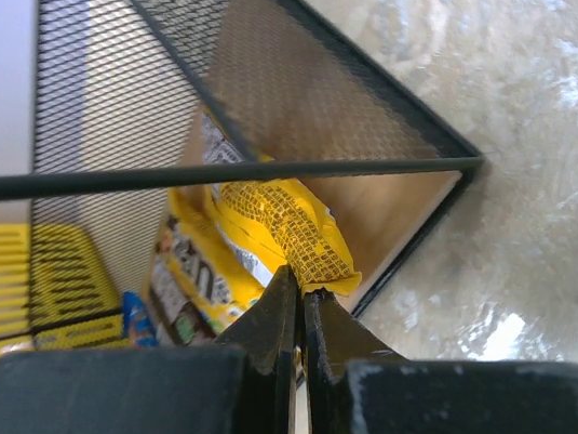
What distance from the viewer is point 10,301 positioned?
0.37m

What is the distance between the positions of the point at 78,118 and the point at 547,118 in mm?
467

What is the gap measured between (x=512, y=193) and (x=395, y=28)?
0.08 meters

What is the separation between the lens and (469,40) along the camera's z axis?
14.2 cm

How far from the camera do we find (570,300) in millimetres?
126

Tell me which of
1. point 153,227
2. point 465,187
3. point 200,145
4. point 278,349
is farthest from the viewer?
point 153,227

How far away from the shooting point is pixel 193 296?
0.24 m

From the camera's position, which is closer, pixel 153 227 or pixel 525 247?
pixel 525 247

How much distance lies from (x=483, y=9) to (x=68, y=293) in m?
0.41

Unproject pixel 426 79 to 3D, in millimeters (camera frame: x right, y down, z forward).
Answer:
(51, -51, 156)

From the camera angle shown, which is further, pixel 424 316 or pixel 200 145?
pixel 200 145

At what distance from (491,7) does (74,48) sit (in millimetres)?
431

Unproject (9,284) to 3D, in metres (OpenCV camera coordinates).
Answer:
(-0.254, 0.061, 0.390)

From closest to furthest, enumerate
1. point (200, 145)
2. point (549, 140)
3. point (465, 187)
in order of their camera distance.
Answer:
1. point (549, 140)
2. point (465, 187)
3. point (200, 145)

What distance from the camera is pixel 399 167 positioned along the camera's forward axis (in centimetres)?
10.4

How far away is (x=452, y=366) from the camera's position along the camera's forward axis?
0.106 ft

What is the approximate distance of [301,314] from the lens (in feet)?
0.34

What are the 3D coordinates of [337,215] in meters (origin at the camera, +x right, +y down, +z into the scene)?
(0.020, 0.000, 0.176)

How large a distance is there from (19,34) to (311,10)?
34.3cm

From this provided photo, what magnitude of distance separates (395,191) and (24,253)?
41.0 centimetres

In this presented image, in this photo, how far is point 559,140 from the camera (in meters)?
0.12

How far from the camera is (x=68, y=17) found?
41.7cm

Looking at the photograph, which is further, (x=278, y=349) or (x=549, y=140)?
(x=549, y=140)
